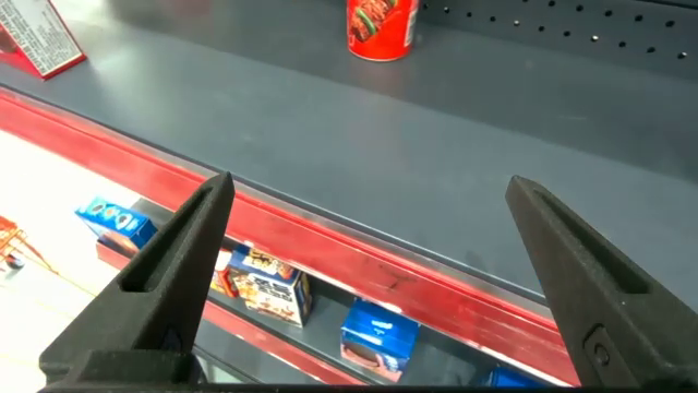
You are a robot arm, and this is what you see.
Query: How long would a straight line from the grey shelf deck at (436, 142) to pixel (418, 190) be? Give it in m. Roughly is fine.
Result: Looks like 0.06 m.
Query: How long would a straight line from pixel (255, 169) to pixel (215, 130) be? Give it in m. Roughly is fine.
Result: Looks like 0.06 m.
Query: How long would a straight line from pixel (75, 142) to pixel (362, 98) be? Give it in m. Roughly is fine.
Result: Looks like 0.26 m.
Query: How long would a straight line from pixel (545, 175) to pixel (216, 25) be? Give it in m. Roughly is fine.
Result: Looks like 0.38 m.
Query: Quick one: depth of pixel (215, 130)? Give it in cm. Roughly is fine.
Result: The depth is 31 cm.
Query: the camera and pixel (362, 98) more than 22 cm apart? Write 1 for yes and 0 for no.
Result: 1
